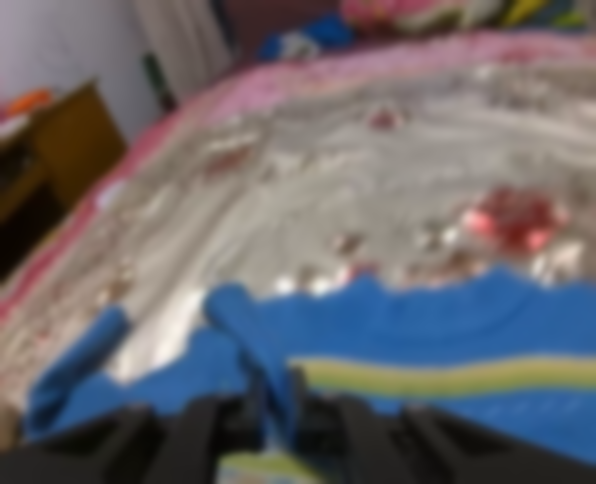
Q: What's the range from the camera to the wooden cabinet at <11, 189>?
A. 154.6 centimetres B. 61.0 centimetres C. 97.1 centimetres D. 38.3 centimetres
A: C
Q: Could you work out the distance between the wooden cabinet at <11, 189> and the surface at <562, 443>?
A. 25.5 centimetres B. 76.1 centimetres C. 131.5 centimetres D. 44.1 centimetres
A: C
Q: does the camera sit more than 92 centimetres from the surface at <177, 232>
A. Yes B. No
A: B
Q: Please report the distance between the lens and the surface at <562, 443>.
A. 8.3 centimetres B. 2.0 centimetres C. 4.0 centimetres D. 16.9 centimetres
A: D
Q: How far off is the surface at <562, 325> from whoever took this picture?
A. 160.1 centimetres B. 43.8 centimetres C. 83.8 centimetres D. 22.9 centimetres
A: D
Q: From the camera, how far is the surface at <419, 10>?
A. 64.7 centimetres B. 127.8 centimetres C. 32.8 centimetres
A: B
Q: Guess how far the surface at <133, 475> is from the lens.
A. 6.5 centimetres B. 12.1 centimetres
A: A
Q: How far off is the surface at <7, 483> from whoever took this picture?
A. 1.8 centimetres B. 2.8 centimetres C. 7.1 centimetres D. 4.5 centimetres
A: D
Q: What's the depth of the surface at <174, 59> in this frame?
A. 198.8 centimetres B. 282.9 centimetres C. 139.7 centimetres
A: A
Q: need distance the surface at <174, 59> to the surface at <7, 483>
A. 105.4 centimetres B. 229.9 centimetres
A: B
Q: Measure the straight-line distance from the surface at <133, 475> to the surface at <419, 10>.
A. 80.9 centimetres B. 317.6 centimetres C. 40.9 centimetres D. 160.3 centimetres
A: D
